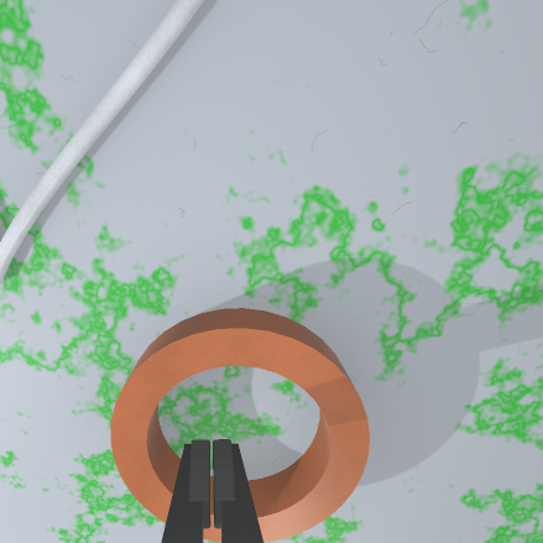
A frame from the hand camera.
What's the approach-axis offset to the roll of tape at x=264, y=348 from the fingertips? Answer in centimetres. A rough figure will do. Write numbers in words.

One centimetre

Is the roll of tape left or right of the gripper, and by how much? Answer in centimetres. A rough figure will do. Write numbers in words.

Two centimetres right

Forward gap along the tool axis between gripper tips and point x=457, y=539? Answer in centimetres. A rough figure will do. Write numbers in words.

Two centimetres

